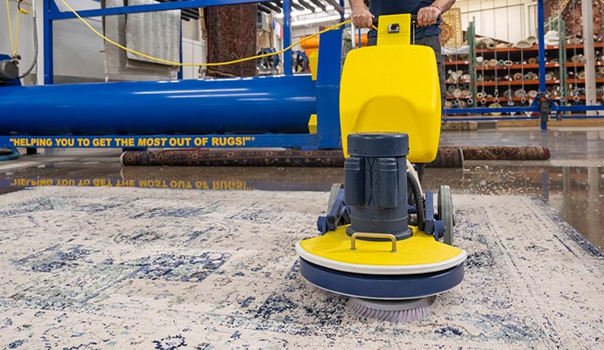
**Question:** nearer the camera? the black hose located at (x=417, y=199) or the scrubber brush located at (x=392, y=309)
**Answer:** scrubber brush

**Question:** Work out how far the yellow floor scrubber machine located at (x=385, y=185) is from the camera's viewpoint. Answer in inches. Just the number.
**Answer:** 93.0

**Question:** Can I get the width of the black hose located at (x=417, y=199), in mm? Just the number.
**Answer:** 28

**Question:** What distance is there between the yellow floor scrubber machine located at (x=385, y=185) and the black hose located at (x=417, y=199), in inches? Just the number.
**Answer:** 11.9

